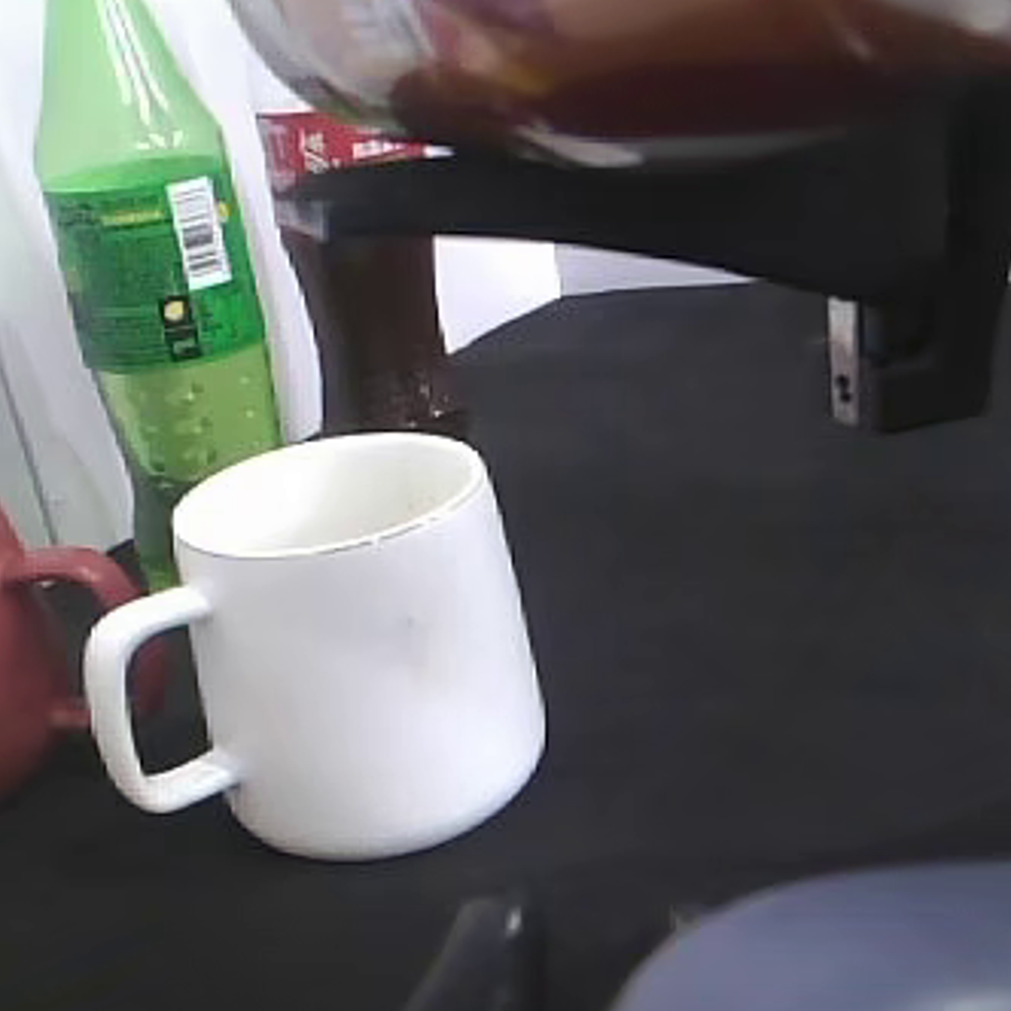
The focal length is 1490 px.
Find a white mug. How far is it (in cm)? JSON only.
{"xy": [354, 650], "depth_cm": 36.2}
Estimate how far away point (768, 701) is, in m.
0.42
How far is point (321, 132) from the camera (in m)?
0.56
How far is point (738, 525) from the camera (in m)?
0.54
